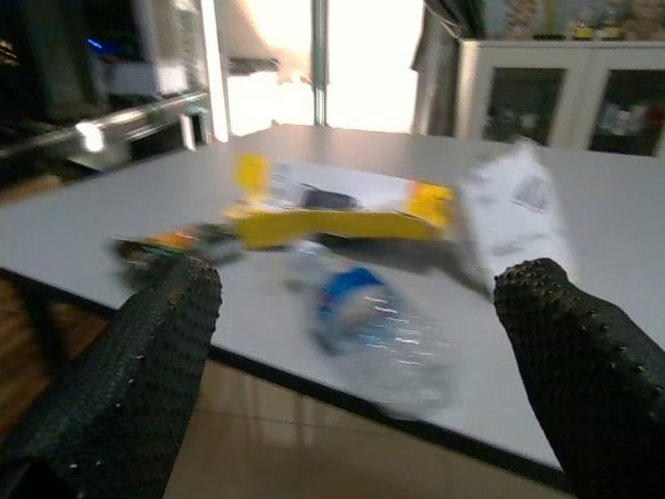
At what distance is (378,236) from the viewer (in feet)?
1.184

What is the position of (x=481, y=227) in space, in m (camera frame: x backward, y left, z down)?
(-0.325, -0.114, -0.014)

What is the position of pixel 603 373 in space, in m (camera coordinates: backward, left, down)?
(-0.065, -0.042, 0.020)

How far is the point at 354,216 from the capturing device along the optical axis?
35.6cm

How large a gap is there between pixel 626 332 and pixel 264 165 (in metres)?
0.392

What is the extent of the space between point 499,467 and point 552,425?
163mm

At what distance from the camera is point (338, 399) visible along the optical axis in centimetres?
24.5

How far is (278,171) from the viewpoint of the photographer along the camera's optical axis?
43.1cm

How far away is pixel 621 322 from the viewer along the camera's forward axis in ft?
0.226

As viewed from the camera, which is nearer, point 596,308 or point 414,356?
point 596,308

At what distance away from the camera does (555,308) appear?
78mm

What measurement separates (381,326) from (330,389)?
5.1 cm

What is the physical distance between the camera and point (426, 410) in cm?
22.8

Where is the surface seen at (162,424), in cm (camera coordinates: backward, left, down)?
(-6.7, 2.8, 2.9)

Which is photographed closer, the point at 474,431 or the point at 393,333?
the point at 474,431

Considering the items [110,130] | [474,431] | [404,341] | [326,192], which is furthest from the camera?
[110,130]

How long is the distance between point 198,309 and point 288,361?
0.620 feet

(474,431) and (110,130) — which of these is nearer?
(474,431)

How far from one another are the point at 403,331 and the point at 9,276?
1.129 feet

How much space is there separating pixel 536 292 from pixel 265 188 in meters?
0.366

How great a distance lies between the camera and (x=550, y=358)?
0.258 ft

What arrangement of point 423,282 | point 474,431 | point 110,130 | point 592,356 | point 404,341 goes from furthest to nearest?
1. point 110,130
2. point 423,282
3. point 404,341
4. point 474,431
5. point 592,356

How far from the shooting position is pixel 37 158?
0.857m
